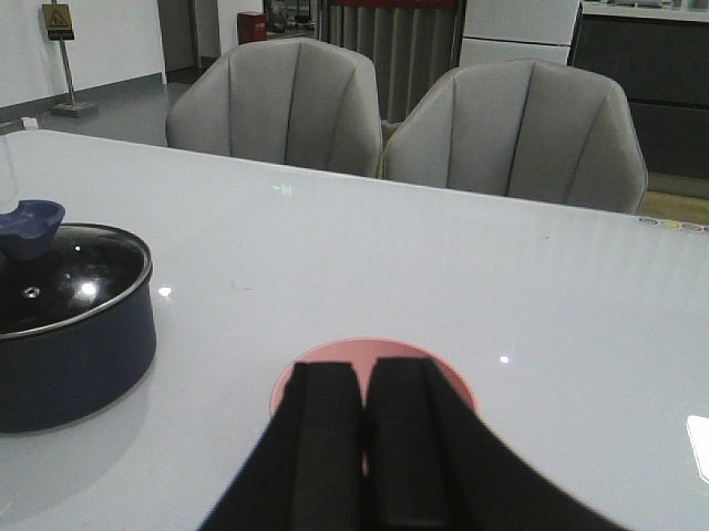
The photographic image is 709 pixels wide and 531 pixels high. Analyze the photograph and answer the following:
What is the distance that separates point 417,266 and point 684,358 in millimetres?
285

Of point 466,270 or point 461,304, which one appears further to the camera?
point 466,270

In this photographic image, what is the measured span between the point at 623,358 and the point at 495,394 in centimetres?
14.1

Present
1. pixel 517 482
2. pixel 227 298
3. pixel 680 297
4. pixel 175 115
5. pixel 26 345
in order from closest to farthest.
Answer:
pixel 517 482 < pixel 26 345 < pixel 227 298 < pixel 680 297 < pixel 175 115

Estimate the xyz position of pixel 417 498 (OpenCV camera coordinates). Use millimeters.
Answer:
(8, 35, 79)

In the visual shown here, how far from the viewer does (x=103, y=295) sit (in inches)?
15.80

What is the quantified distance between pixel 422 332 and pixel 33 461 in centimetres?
33.3

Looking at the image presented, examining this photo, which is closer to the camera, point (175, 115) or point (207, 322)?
point (207, 322)

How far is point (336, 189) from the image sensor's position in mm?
862

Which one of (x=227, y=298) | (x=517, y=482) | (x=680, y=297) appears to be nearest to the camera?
(x=517, y=482)

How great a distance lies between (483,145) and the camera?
44.37 inches

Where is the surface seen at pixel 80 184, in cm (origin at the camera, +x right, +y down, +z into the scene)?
(-42.8, -10.8, 84.1)

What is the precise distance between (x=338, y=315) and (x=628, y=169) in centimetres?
67.1

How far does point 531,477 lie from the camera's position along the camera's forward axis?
76mm

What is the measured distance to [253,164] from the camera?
0.956 metres

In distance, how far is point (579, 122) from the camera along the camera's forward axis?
1.046m

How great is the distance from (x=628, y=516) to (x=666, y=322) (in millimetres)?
268

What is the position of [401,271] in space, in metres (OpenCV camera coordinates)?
(0.050, 0.021, 0.638)

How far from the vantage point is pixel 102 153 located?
3.222 ft

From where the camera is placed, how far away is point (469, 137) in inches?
44.29

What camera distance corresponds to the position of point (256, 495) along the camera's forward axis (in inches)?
2.96

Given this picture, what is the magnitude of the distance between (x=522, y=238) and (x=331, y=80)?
63.2cm

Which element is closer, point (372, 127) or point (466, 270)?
point (466, 270)
